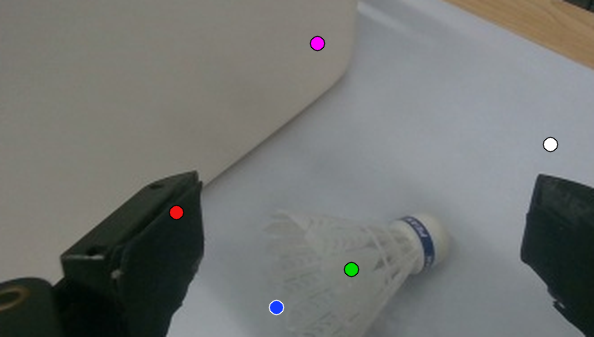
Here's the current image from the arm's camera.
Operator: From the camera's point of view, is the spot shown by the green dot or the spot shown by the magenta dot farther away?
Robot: The spot shown by the magenta dot is further.
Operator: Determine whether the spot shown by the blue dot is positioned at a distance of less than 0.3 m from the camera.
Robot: Yep
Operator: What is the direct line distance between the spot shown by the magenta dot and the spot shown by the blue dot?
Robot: About 0.13 m apart.
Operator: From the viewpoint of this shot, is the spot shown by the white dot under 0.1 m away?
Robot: Nope
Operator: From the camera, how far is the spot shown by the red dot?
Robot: The depth is 0.08 m.
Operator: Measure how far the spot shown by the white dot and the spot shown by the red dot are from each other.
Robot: Approximately 0.22 m.
